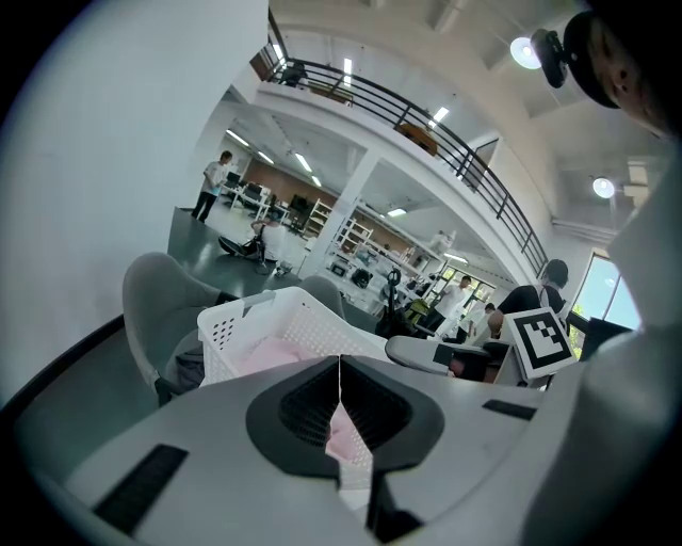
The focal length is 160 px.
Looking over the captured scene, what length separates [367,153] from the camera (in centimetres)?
211.1

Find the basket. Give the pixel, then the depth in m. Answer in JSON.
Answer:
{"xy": [256, 325], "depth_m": 0.305}

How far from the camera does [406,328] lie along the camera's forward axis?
167.0 cm

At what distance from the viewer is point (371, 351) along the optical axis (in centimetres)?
33.9

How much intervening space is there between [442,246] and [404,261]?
78.9 centimetres

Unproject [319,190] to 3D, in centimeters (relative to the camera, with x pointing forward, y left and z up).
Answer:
(512.5, 70.6, 284.5)

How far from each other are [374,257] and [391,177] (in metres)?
1.81

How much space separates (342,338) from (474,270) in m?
5.73

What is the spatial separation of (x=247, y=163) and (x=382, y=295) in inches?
261.47

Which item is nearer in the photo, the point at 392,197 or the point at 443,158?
the point at 443,158

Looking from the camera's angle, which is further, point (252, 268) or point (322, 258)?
point (322, 258)

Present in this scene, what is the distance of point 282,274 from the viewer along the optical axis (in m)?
2.44

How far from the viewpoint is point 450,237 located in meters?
2.50

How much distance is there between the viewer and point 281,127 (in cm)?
294.2

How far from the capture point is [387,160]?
2.12 m

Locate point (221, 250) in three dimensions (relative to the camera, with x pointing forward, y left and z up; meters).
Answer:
(2.140, 1.823, 0.360)

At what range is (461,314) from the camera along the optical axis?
404.8cm
